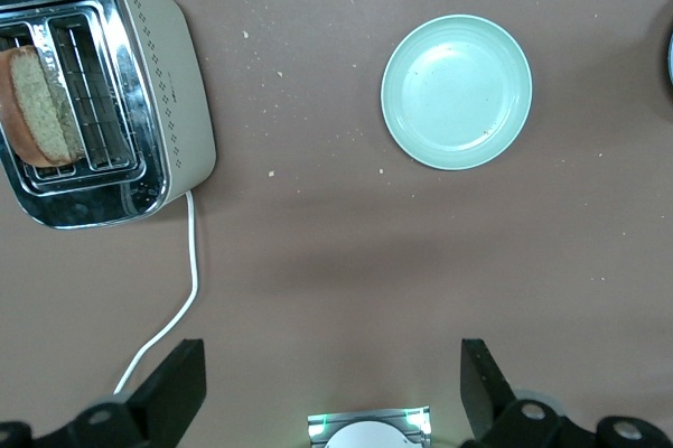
[request] Is the slice placed to the left of the hand? (Y/N)
[reply] Y
[request] The toaster right of hand? (Y/N)
[reply] N
[request] Should the gripper move down or up in the image if it needs to back off from the slice?
[reply] Down
[request] Which way, up or down in the image, would the toaster have to slide to end up at the slice?
[reply] Down
